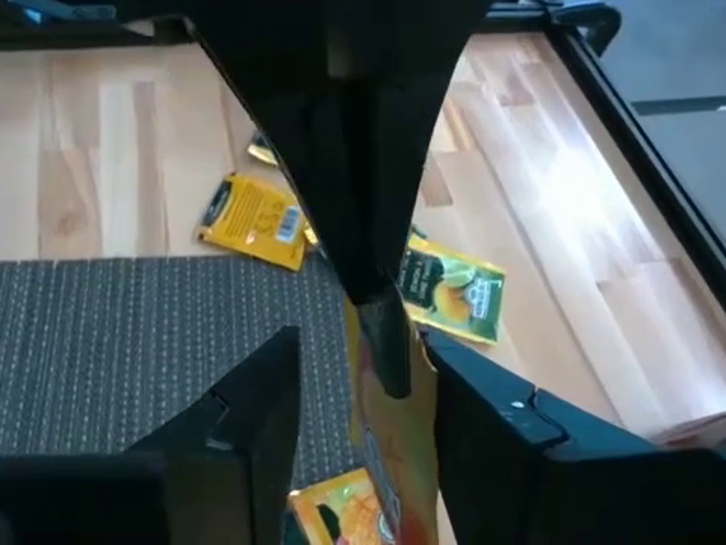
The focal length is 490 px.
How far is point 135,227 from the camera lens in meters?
0.329

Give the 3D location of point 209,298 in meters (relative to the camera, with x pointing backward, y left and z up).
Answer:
(-0.317, 0.101, -0.017)

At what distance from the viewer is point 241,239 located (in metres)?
0.339

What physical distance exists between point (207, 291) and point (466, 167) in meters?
0.238

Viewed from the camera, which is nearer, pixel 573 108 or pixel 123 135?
pixel 123 135

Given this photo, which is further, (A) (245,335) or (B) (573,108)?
(B) (573,108)

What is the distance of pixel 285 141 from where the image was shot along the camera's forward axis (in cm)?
8.9

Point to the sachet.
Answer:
[380,432]

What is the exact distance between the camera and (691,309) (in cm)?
39.8

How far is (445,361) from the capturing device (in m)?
0.089

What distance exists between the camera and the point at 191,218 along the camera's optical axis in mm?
342

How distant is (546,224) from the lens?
1.343 feet

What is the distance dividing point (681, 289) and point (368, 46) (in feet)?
1.346

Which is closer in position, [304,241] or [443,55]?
[443,55]

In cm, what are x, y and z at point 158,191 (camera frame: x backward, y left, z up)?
(-34.7, 15.0, 5.9)

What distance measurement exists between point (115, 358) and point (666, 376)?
1.219 feet

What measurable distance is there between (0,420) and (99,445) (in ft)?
0.186

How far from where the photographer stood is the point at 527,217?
40.9cm
